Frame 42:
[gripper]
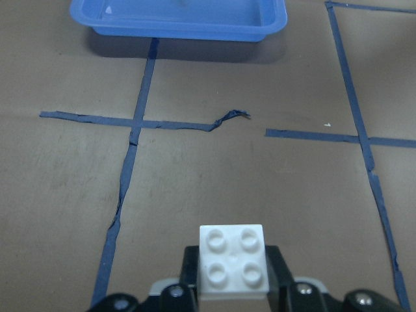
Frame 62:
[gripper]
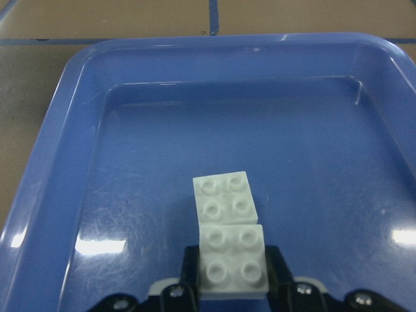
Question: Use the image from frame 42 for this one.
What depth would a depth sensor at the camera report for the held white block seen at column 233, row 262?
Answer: ~144 mm

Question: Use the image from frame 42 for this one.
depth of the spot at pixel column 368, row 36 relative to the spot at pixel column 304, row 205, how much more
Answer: ~131 mm

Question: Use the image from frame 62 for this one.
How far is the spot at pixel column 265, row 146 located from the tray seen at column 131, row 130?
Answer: ~102 mm

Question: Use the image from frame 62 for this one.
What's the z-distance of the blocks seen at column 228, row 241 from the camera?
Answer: ~151 mm

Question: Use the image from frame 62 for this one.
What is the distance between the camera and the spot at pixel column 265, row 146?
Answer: ~218 mm

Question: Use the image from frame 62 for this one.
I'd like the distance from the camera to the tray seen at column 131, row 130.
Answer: ~229 mm

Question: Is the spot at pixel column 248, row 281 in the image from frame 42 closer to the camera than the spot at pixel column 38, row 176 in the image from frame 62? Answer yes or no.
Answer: yes

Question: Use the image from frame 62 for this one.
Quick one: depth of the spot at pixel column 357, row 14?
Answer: ~339 mm

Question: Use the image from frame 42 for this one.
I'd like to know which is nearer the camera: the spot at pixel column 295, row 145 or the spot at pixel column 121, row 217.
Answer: the spot at pixel column 121, row 217

